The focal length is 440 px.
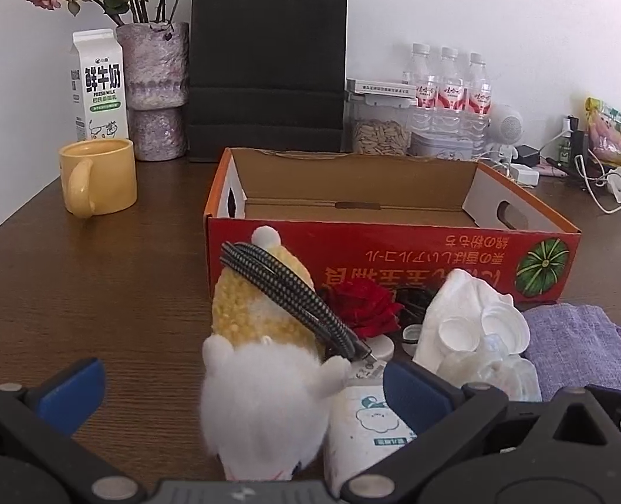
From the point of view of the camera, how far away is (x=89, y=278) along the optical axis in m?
0.352

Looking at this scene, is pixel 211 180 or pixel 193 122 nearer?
pixel 211 180

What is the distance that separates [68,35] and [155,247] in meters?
0.577

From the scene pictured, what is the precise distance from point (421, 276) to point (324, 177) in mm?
230

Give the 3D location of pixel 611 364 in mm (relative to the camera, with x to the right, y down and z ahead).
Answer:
(208, 74, 240)

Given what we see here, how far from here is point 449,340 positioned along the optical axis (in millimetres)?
270

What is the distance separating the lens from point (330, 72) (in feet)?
2.209

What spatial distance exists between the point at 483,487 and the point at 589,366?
0.787 feet

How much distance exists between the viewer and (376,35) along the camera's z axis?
75.6 cm

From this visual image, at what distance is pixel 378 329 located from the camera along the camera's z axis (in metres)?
0.277

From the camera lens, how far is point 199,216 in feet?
1.616

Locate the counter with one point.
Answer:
[60, 295]

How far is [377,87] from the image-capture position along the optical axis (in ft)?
2.080

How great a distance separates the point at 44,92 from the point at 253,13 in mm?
453

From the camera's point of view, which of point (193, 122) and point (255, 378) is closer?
point (255, 378)

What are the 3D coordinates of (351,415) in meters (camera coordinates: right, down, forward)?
(0.020, 0.074, 0.190)

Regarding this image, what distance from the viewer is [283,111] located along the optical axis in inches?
27.34

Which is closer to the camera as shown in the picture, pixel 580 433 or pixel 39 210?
pixel 580 433
